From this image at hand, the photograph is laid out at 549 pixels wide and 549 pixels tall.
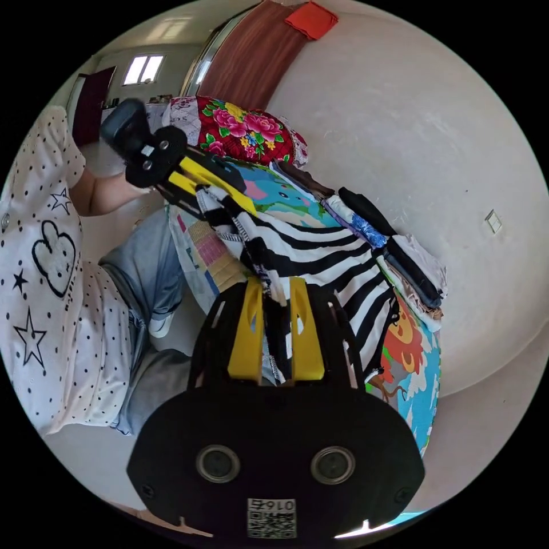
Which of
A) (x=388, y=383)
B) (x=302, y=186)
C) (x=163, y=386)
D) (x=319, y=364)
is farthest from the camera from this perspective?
(x=302, y=186)

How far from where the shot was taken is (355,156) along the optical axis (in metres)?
1.12

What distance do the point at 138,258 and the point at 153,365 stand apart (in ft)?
1.29

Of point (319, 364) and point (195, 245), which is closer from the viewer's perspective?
point (319, 364)

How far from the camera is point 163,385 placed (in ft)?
1.00

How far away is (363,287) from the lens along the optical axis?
1.843 ft

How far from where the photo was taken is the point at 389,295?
629mm

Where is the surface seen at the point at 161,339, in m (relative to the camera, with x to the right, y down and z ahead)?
(-0.764, 0.393, 0.872)

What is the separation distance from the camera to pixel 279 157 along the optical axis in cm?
116.0

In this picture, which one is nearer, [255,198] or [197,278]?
[197,278]

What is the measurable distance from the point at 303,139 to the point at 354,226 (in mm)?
1287

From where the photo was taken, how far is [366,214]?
35.57 inches

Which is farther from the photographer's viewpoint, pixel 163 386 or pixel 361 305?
pixel 361 305

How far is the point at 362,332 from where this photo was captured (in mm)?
436

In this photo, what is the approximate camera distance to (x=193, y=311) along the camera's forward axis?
109.3 centimetres

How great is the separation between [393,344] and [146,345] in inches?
34.17

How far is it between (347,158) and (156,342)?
2156 millimetres

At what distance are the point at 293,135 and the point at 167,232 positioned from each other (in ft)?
4.92

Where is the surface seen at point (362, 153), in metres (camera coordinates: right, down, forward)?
(0.780, -1.144, 1.060)

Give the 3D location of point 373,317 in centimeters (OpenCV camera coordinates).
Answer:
(34.0, 12.7, 49.9)

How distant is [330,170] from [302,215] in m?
0.99

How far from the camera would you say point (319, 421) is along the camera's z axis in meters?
0.04

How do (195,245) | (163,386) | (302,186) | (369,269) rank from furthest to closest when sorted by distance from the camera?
(302,186) > (369,269) > (195,245) > (163,386)
